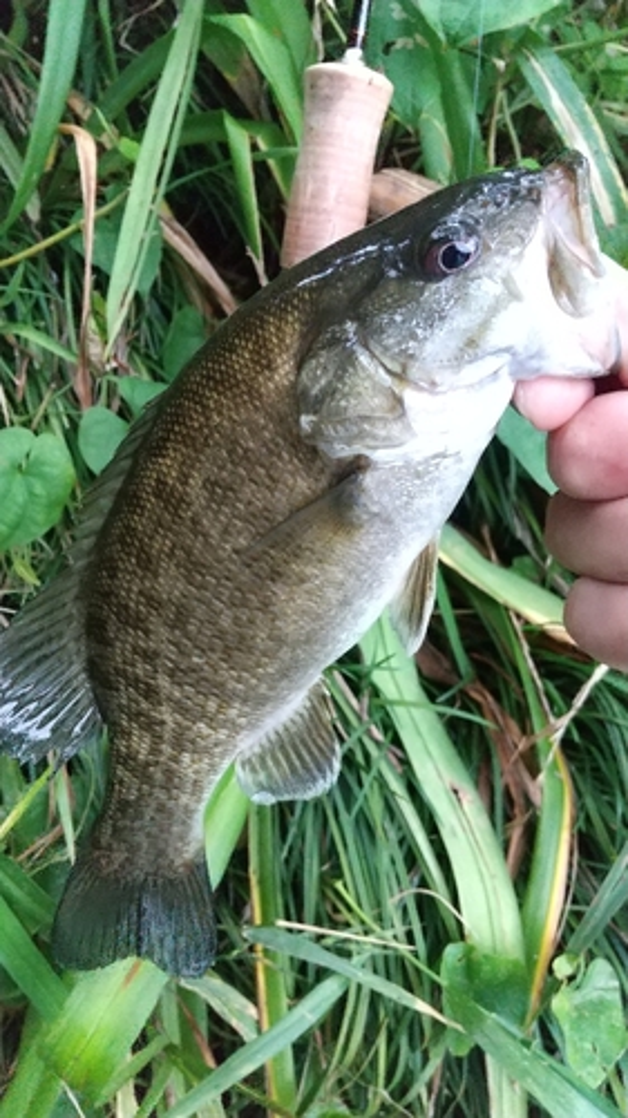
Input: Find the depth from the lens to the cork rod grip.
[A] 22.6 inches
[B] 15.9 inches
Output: [A]
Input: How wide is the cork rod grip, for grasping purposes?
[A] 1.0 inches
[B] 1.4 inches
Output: [A]
